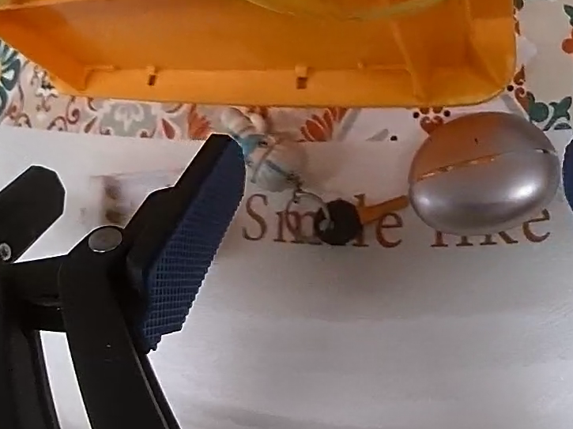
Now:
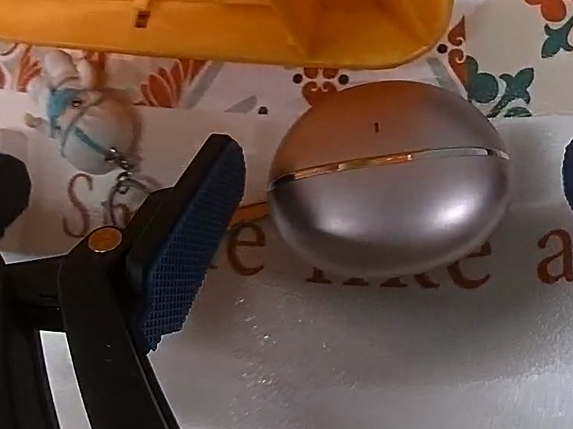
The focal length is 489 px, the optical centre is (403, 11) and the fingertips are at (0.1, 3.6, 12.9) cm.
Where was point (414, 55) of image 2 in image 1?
[493, 95]
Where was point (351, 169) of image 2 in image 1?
[456, 169]
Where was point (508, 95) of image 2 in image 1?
[555, 116]
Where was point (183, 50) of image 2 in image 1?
[337, 102]
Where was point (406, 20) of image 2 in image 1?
[486, 71]
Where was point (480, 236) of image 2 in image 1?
[542, 205]
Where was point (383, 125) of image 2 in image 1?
[479, 141]
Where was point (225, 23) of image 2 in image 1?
[366, 82]
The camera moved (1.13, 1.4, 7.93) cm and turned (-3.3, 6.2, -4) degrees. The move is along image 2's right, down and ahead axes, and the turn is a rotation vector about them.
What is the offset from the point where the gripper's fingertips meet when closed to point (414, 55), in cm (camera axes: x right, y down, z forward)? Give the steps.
Same point in image 1: (493, 95)
Lens distortion: too large to triangulate
Depth by eye ≈ 13.9 cm
Right of the camera = (x - centre x) × depth / focal length = (414 - 403) × 13.9 / 489 = 0.3 cm
Down from the camera = (y - centre y) × depth / focal length = (55 - 11) × 13.9 / 489 = 1.3 cm
From the fingertips = (right, down, depth) - fingertips = (0.3, 1.3, 13.9) - (0.1, 3.6, 12.9) = (0.2, -2.3, 1.0) cm
Is that point where the fingertips would close? no
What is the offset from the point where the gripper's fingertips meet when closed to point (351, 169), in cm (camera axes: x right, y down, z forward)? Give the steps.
Same point in image 1: (456, 169)
Lens distortion: too large to triangulate
Depth by eye ≈ 11.3 cm
Right of the camera ≈ -1.3 cm
Down from the camera ≈ 3.8 cm
From the fingertips = (right, down, depth) - fingertips = (-1.3, 3.8, 11.3) - (0.1, 3.6, 12.9) = (-1.4, 0.2, -1.6) cm
Is that point where the fingertips would close? yes
